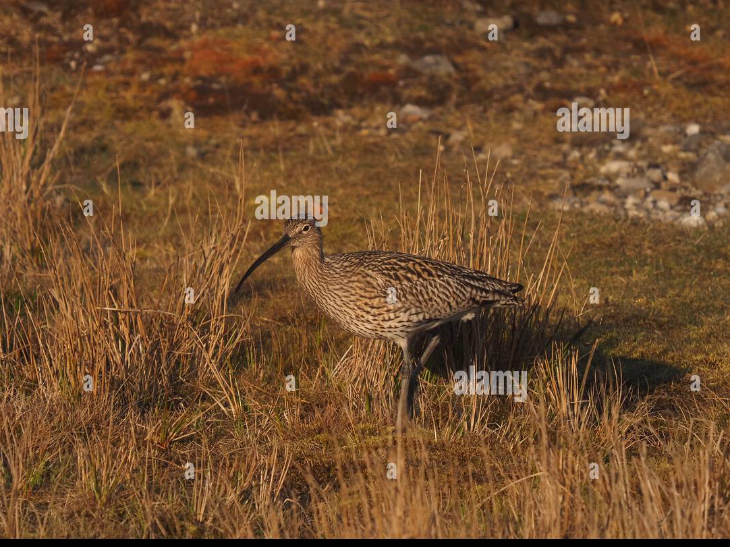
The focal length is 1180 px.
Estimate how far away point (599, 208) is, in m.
10.227
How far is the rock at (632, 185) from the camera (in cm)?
1076.6
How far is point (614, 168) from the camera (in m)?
11.188
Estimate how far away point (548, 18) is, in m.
14.992
